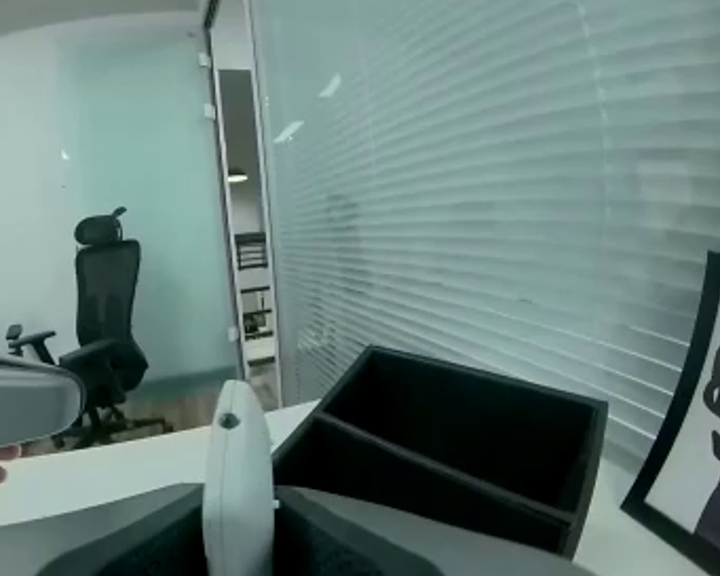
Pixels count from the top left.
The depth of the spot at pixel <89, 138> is 1.28 meters.
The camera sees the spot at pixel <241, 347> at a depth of 1.90 meters.
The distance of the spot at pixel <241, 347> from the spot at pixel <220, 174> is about 1.08 meters.
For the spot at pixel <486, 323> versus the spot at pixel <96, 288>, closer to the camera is the spot at pixel <486, 323>.
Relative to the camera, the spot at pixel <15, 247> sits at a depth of 1.11 meters.
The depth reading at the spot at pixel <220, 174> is 1.70 meters.
